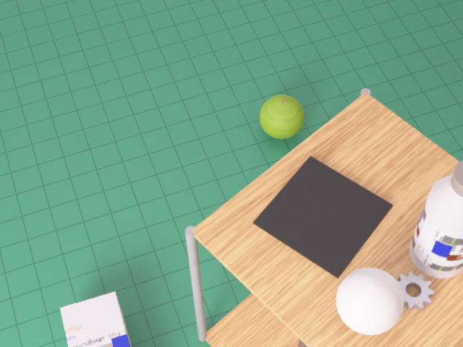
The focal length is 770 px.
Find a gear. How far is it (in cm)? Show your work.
Pixel: (420, 287)
Edge pixels: (411, 272), (422, 309)
Size in pixels = sqrt((422 - 411)**2 + (309 - 272)**2) = 39 px
Real size ~ 3.5 cm
Depth = focal length * real size / size in pixels = 770 * 3.5 / 39 = 69.1 cm
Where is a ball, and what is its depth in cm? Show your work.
Pixel: (370, 301)
Edge pixels: (336, 301), (403, 301)
Size in pixels = 403 - 336 = 67 px
Real size ~ 5.5 cm
Depth = focal length * real size / size in pixels = 770 * 5.5 / 67 = 63.2 cm
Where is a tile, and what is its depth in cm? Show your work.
Pixel: (323, 216)
Edge pixels: (283, 188), (365, 241)
Size in pixels = sqrt((365 - 283)**2 + (241 - 188)**2) = 98 px
Real size ~ 9.5 cm
Depth = focal length * real size / size in pixels = 770 * 9.5 / 98 = 74.6 cm
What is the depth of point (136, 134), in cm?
112.5
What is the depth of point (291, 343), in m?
0.936
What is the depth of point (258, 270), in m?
0.702
